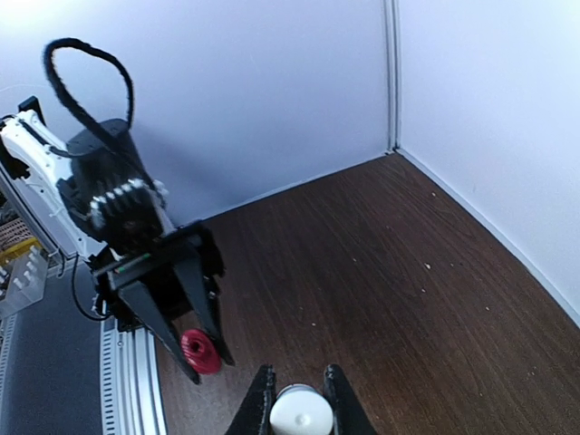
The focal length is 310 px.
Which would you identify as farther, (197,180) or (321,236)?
(197,180)

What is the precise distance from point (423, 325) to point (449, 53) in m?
0.54

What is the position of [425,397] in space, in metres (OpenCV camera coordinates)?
(0.191, 0.264, 0.366)

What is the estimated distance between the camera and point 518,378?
342mm

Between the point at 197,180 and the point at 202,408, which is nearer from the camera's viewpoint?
the point at 202,408

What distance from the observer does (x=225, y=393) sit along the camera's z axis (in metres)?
0.42

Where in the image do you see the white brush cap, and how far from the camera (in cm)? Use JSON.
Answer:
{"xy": [300, 416], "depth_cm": 6.3}

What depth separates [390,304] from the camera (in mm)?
495

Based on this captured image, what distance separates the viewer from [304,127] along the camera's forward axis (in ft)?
2.46

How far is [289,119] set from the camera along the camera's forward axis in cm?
72.2

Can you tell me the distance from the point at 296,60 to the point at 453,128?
1.274 feet

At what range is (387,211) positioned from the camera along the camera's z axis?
2.166 ft

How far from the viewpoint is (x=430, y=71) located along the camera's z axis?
611 mm

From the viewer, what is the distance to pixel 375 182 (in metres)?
0.74

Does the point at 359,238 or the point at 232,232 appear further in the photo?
the point at 232,232

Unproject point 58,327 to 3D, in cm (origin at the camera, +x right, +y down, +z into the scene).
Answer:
(-54.5, 25.9, 53.2)

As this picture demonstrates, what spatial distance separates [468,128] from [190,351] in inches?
25.64

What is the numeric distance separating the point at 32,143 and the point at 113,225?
31.1cm
